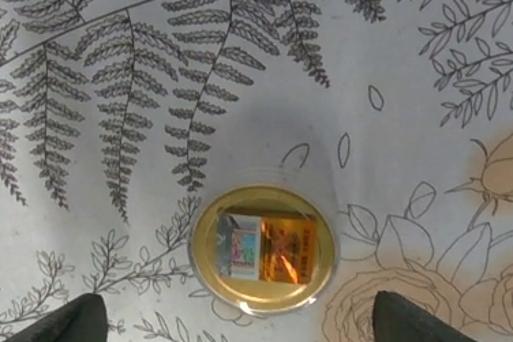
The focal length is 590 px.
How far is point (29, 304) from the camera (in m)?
0.187
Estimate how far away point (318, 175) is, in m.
0.155
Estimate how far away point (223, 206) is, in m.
0.148
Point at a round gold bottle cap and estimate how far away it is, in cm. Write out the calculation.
Location: (262, 235)
Opposite edges: (203, 209), (322, 288)
Apparent size = sqrt((322 - 203)^2 + (288 - 209)^2) = 143 px
Real size ≈ 3.7 cm
Depth = focal length * real size / apparent size = 590 * 3.7 / 143 = 15.3 cm
